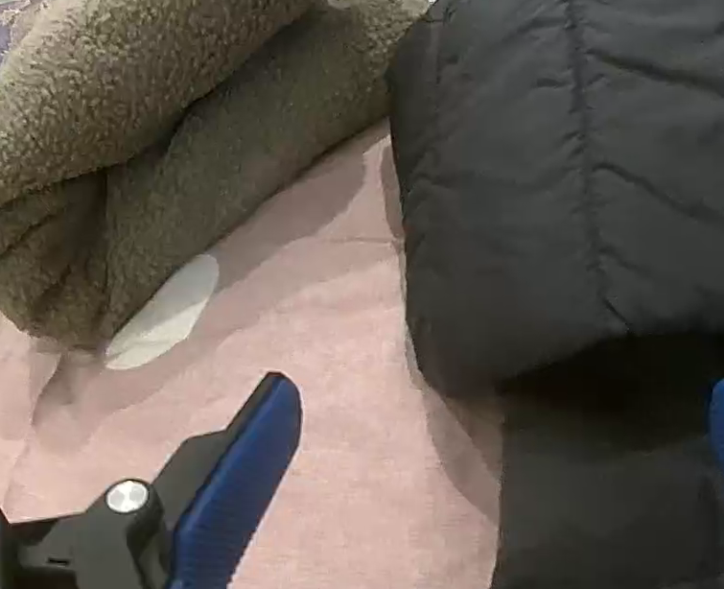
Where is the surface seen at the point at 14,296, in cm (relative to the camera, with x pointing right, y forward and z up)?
(-16.2, 23.8, -0.6)

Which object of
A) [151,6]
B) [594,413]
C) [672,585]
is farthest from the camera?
[151,6]

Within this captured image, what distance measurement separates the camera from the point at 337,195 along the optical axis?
0.27 m

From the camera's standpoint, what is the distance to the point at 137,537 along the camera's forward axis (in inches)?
2.94

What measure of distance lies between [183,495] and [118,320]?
0.655ft

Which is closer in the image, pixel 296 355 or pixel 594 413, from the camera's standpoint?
pixel 594 413

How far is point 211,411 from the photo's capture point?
0.684 ft

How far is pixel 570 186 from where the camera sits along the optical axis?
0.15 meters

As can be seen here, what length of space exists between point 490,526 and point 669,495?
50 millimetres

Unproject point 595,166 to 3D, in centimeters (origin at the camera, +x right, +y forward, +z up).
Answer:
(6.3, 14.8, 3.5)

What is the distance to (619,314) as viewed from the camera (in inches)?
5.02

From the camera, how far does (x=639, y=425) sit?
134 mm

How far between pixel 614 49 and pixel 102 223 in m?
0.23

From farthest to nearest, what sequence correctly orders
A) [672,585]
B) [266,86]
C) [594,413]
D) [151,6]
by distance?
[266,86] → [151,6] → [594,413] → [672,585]

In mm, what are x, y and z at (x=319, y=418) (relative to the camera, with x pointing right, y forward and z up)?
(-15, 190, -40)

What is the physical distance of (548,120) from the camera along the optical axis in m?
0.16

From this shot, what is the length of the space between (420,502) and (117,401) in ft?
0.46

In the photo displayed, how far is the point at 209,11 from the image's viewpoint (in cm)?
21.5

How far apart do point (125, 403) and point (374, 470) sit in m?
0.12

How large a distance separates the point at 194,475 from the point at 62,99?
0.19 m

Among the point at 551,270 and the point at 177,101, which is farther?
the point at 177,101

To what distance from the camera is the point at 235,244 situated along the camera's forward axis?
0.27 metres

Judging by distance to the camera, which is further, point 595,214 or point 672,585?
point 595,214
